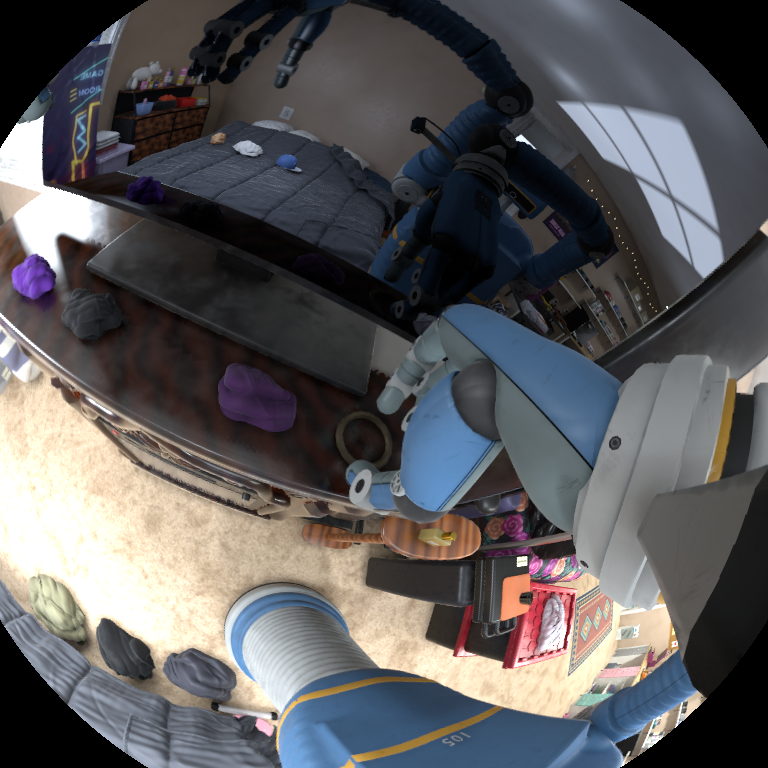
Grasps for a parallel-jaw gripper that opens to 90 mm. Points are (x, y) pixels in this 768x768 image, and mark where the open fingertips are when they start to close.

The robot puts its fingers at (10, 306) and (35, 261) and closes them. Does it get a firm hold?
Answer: Yes

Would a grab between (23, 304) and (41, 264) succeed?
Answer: Yes

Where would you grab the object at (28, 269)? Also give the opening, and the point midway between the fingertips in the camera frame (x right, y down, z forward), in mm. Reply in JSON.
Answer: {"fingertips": [[11, 296], [53, 265]], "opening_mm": 71, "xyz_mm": [-415, -122, 97]}

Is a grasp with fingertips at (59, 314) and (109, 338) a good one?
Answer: Yes

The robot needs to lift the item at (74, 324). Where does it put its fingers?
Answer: [[70, 337], [115, 296]]

